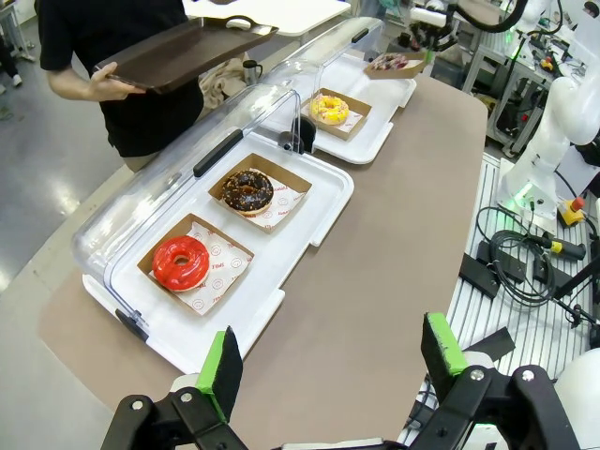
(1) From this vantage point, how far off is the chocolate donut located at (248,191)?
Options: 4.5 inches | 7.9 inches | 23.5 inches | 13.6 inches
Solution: 23.5 inches
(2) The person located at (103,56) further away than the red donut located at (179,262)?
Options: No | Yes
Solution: Yes
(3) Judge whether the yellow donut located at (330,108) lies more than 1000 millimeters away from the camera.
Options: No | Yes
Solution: No
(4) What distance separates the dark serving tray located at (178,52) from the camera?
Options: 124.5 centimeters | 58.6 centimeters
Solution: 58.6 centimeters
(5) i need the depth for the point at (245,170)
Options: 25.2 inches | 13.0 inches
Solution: 25.2 inches
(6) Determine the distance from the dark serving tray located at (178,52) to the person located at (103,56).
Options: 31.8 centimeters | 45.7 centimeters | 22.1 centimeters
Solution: 22.1 centimeters
